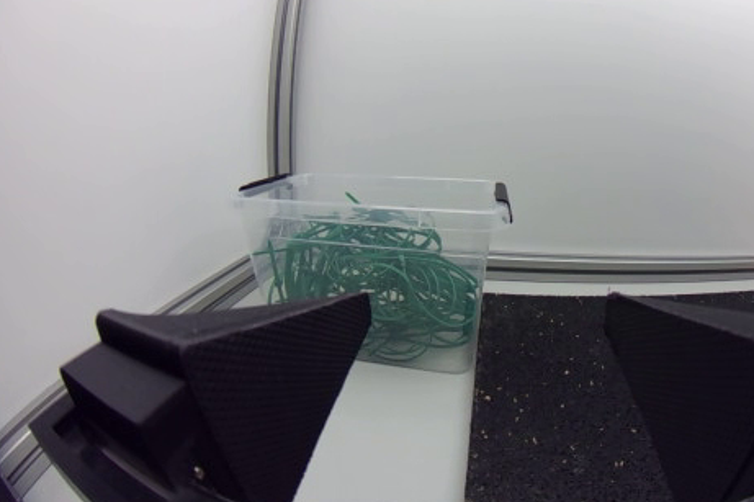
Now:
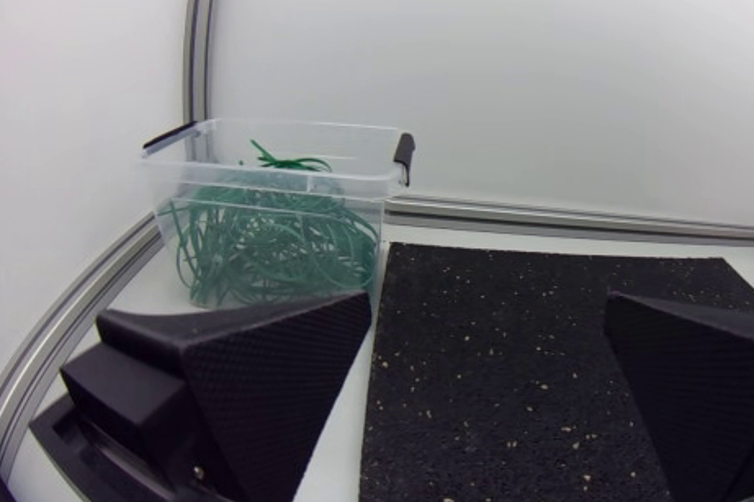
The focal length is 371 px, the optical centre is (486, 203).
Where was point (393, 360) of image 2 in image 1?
[495, 394]
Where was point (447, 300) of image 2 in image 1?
[543, 340]
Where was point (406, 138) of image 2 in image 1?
[500, 186]
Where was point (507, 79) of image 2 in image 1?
[582, 133]
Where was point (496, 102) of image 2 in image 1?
[573, 155]
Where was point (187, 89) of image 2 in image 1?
[272, 149]
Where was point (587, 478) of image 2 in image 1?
hidden
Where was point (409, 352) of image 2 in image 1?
[511, 386]
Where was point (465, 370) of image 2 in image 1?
[567, 400]
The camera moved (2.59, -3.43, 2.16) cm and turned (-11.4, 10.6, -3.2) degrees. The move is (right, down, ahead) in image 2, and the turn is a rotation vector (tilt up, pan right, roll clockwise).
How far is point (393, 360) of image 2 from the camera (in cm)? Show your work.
Same point in image 1: (495, 394)
Lens distortion: too large to triangulate
Depth: about 30.9 cm
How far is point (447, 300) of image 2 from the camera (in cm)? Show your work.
Same point in image 1: (543, 340)
Lens distortion: too large to triangulate
Depth: about 40.7 cm
